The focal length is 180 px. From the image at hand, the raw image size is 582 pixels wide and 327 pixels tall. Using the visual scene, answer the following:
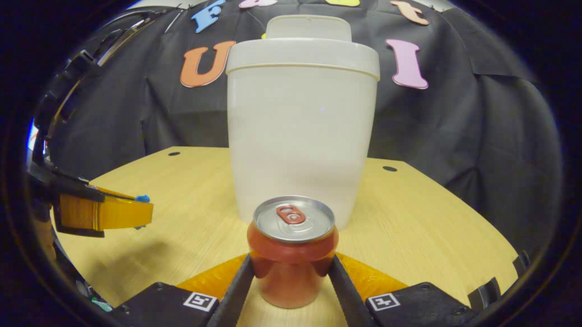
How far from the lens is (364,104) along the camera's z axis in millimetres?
195

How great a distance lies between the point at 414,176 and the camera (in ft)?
1.69

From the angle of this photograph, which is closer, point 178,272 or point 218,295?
point 218,295

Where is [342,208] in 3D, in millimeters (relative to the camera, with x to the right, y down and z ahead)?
(77, 74, 248)

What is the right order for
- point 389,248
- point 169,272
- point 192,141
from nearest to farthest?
1. point 169,272
2. point 389,248
3. point 192,141

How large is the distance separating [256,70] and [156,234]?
30.9 cm

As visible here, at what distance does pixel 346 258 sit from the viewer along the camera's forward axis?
0.386 ft

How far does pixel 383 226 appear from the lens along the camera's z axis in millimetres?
267

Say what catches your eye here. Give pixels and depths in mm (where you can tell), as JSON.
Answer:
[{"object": "red pop can", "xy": [291, 251], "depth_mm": 91}, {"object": "paper", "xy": [142, 198]}, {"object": "table", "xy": [426, 218], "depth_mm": 277}, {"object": "bin", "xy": [300, 139], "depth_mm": 216}]

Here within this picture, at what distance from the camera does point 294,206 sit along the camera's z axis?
122 mm

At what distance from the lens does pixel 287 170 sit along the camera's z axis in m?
0.23

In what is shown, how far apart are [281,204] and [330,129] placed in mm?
127

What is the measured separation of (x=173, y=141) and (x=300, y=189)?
0.87 meters

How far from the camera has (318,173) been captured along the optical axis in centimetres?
23.1

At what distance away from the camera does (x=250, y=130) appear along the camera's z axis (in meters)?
0.22

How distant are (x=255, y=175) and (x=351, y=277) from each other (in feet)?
0.61

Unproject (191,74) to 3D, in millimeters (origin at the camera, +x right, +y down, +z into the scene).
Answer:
(-497, -524, 701)

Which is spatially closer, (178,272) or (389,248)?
(178,272)
